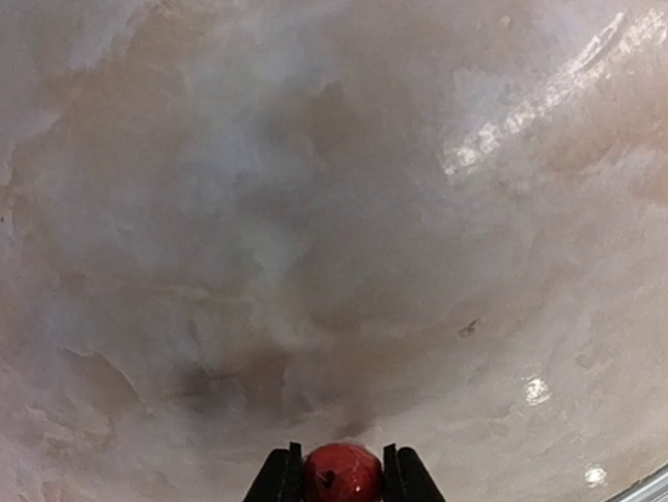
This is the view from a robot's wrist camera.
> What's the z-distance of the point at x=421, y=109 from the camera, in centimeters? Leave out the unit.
7.5
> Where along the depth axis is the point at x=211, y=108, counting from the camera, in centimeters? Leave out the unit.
7.4
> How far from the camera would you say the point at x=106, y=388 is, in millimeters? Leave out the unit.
102
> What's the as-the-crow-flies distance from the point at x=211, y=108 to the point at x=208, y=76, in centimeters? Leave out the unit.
0.5
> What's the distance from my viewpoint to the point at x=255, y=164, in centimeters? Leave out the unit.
7.9
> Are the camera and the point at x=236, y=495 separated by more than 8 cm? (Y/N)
Y.
